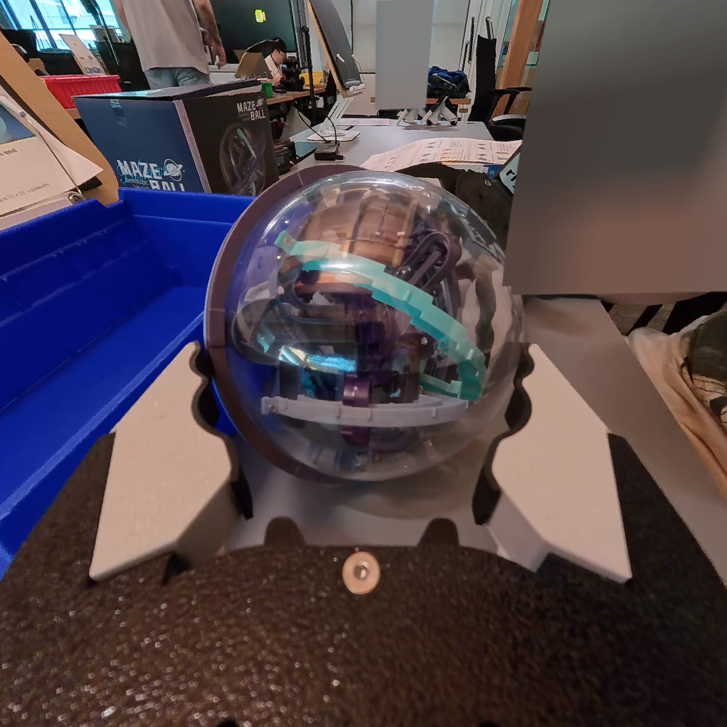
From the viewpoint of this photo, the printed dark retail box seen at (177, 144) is 36.6 centimeters away.
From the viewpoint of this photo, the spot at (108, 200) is 31.1 centimeters away.
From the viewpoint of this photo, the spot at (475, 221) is 13.4 centimeters away.
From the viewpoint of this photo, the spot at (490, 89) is 252.0 centimeters away.
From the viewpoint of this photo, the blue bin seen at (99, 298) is 29.3 centimeters away.
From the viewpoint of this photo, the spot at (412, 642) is 4.3 centimeters away.
